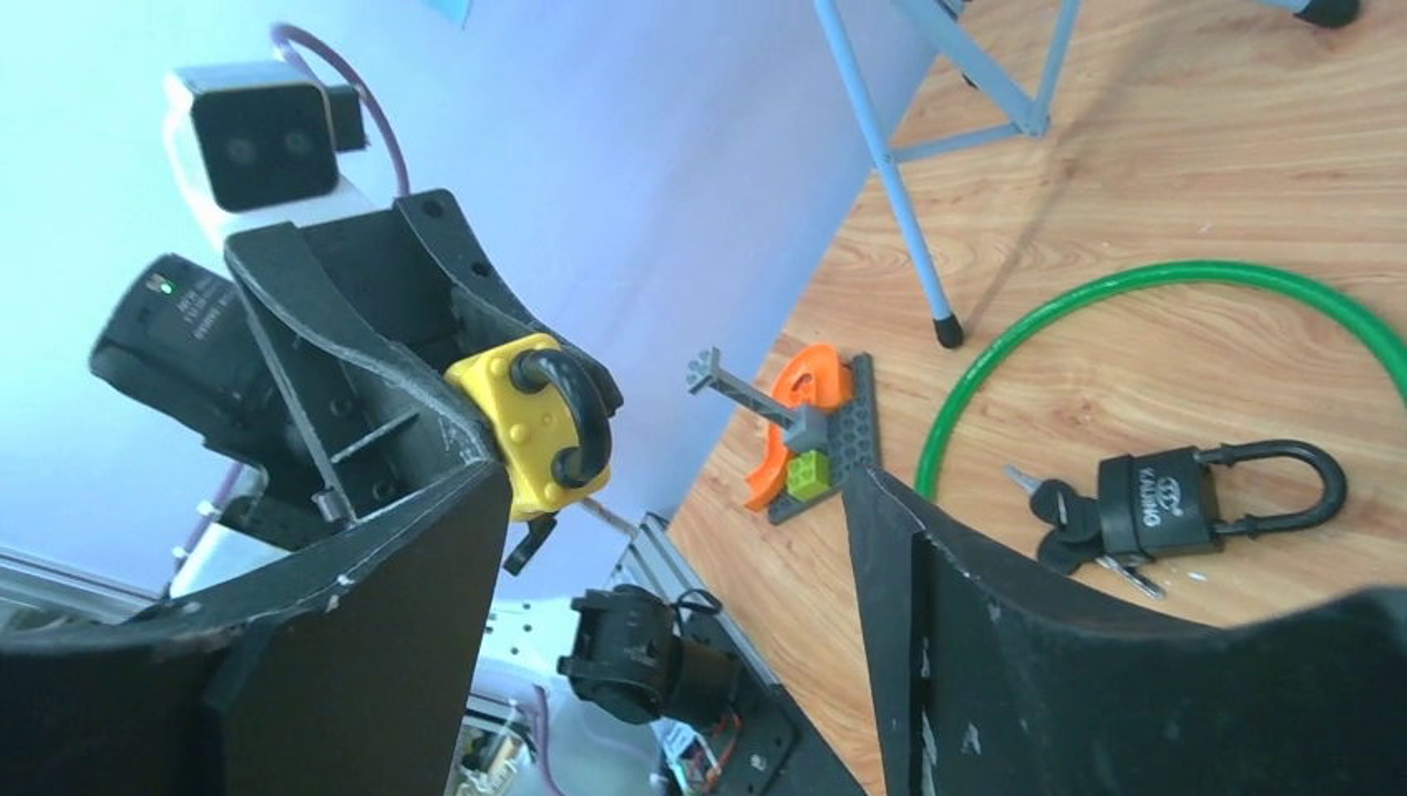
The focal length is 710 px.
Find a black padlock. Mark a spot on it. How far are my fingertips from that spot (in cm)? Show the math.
Where the fingertips would meet: at (667, 480), depth ≈ 14.9 cm
Black padlock: at (1160, 518), depth ≈ 35.1 cm
Forward = object depth - fingertip depth = 35.1 - 14.9 = 20.2 cm
Right of the fingertips ≈ 23.7 cm
Down from the fingertips ≈ 4.4 cm
Straight-line distance = sqrt(forward^2 + right^2 + down^2) = sqrt(20.2^2 + 23.7^2 + 4.4^2) = 31.4 cm
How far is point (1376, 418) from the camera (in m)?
0.318
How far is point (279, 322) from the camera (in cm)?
21.9
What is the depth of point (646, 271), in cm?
81.0
